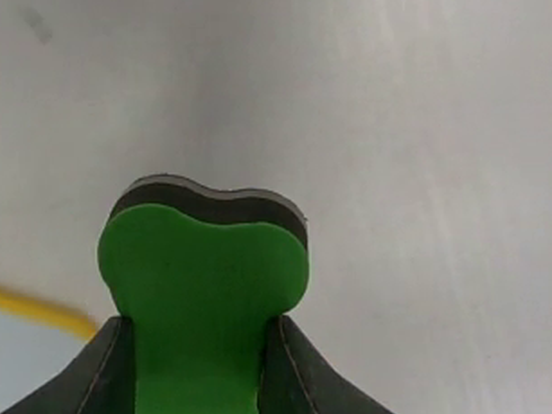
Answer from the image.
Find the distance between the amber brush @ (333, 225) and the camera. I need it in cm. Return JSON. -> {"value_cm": null}
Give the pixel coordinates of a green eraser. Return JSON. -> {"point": [198, 333]}
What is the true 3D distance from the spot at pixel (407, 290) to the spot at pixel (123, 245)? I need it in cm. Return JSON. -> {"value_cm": 12.7}
